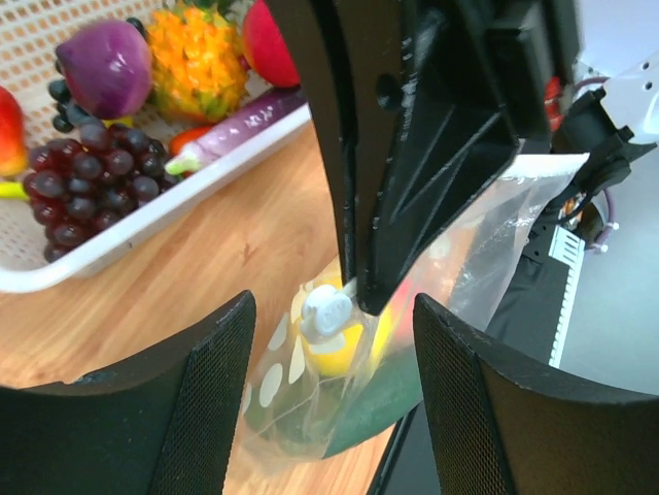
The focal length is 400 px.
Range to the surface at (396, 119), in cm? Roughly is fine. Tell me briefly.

The camera sees the surface at (396, 119) at a depth of 10 centimetres.

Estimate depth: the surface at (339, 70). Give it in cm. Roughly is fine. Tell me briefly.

Looking through the camera, the surface at (339, 70) is about 11 centimetres away.

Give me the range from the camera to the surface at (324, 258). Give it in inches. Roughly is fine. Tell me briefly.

The camera is separated from the surface at (324, 258) by 16 inches.

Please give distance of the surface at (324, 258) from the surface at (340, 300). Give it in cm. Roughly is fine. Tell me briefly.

Straight-line distance, the surface at (324, 258) to the surface at (340, 300): 28 centimetres.

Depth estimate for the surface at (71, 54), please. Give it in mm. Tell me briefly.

In camera coordinates, the surface at (71, 54) has a depth of 299 millimetres.

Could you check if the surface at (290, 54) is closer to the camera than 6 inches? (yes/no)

yes

